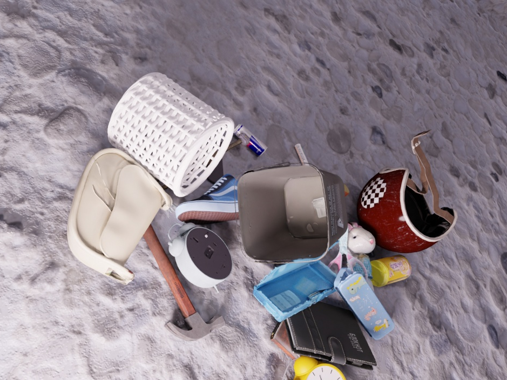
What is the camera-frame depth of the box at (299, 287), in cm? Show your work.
Edge pixels: (259, 302), (328, 266)
Real size parallel to the image plane ≈ 16.8 cm
Size in the image = sqrt((328 - 259)^2 + (302 - 266)^2) = 78 px
Focal length ≈ 500 px
Depth = focal length * real size / size in the image = 500 * 16.8 / 78 = 107.7 cm
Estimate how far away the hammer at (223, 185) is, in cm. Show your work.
Edge pixels: (241, 140), (176, 218)
Real size parallel to the image plane ≈ 23.5 cm
Size in the image = sqrt((241 - 176)^2 + (218 - 140)^2) = 102 px
Depth = focal length * real size / size in the image = 500 * 23.5 / 102 = 115.2 cm
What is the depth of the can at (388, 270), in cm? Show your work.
Edge pixels: (370, 280), (411, 269)
Real size parallel to the image plane ≈ 10.8 cm
Size in the image = sqrt((411 - 370)^2 + (280 - 269)^2) = 42 px
Depth = focal length * real size / size in the image = 500 * 10.8 / 42 = 128.6 cm
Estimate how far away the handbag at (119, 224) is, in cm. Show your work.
Edge pixels: (139, 164), (87, 266)
Real size parallel to the image plane ≈ 21.5 cm
Size in the image = sqrt((139 - 87)^2 + (266 - 164)^2) = 114 px
Depth = focal length * real size / size in the image = 500 * 21.5 / 114 = 94.3 cm
